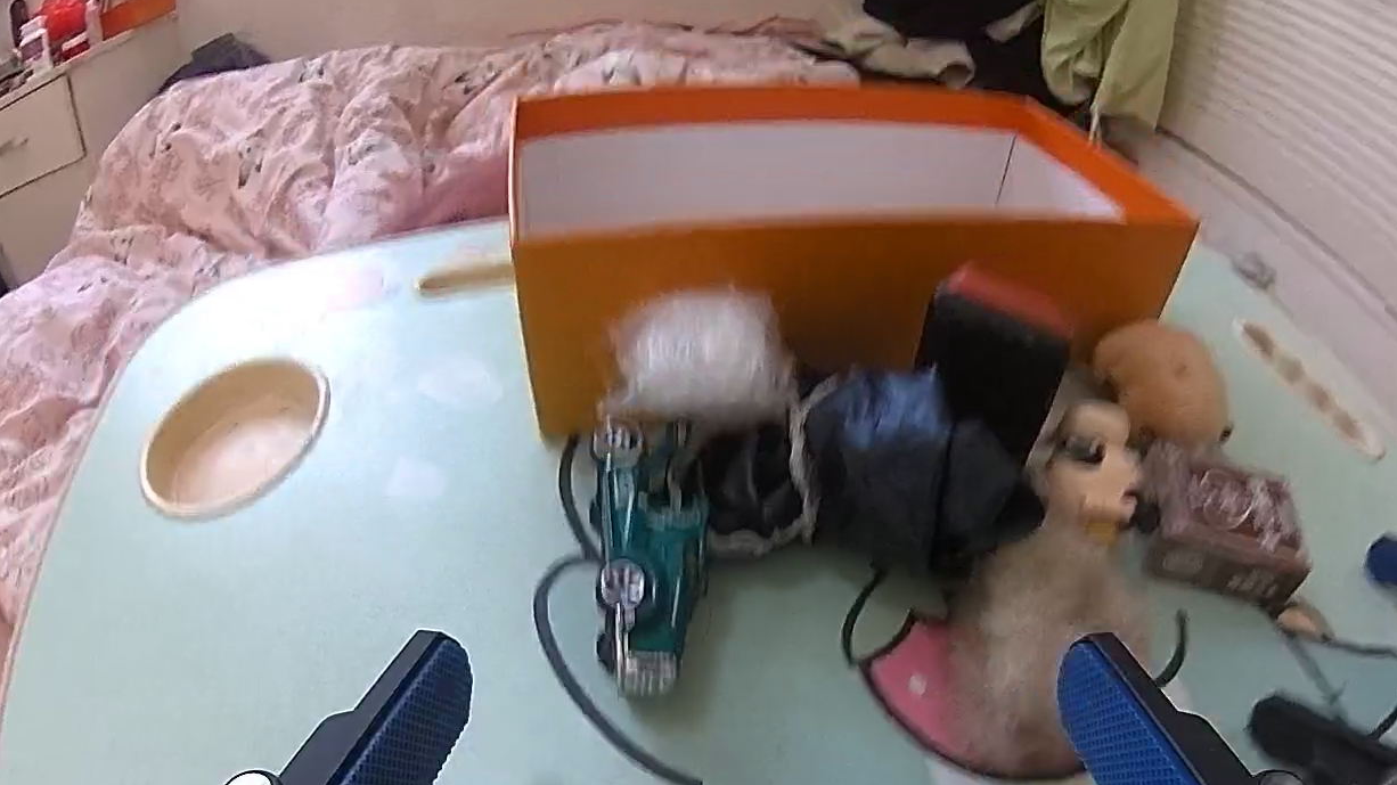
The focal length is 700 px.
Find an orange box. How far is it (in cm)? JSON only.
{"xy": [1014, 181], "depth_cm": 30.8}
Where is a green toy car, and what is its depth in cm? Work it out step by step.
Location: (653, 526)
Opposite edges: (602, 559), (705, 558)
Size in pixels = √((705 − 602)² + (559 − 558)²) = 103 px
Physical size ≈ 2.3 cm
Distance from the camera = focal length × physical size / size in pixels = 700 × 2.3 / 103 = 15.6 cm
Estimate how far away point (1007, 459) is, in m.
0.152
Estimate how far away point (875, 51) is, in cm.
115.4
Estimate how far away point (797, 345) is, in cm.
20.2
